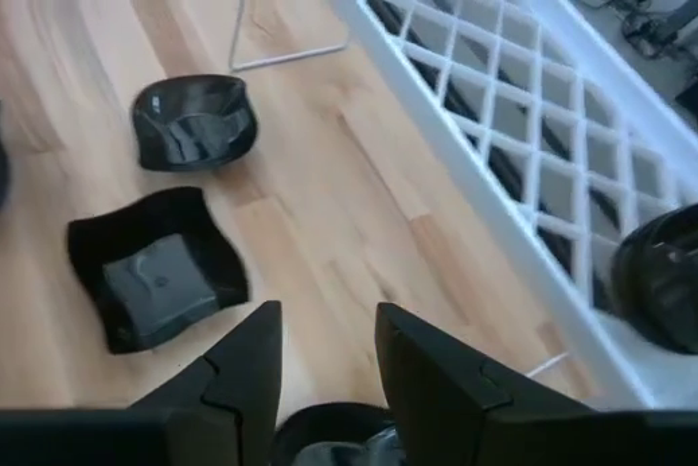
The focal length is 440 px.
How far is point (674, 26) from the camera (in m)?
2.225
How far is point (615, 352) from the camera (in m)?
0.152
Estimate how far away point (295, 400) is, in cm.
27.0
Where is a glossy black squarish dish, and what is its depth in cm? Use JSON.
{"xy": [194, 115], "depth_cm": 32.5}
